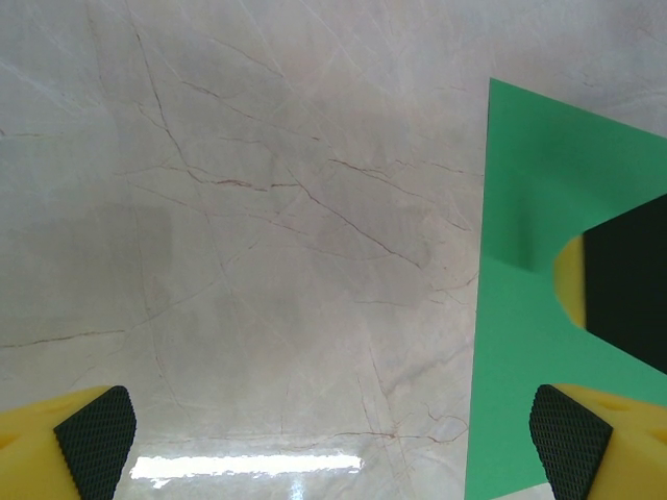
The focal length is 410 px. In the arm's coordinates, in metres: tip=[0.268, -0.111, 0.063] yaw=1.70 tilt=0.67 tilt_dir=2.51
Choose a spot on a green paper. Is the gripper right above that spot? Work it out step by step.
Green paper: pixel (568, 169)
Spot straight below the gripper: (260, 359)
Offset right in the picture: about 0.158 m
Offset up in the picture: about 0.076 m
Picture right, in the arm's axes = (cos(yaw), sin(yaw)) = (cos(1.70), sin(1.70)) = (-0.129, 0.992)
Picture up, in the arm's axes = (-sin(yaw), cos(yaw)) = (-0.992, -0.129)
Move = offset right * picture right + offset up * picture up = 0.158 * (-0.129, 0.992) + 0.076 * (-0.992, -0.129) = (-0.096, 0.147) m
New position = tip + move = (0.268, -0.111) + (-0.096, 0.147) = (0.172, 0.036) m
Distance to move = sqrt((-0.096)^2 + 0.147^2) = 0.176 m
Lined up (within 0.02 m)? 0.176 >= 0.02, so no
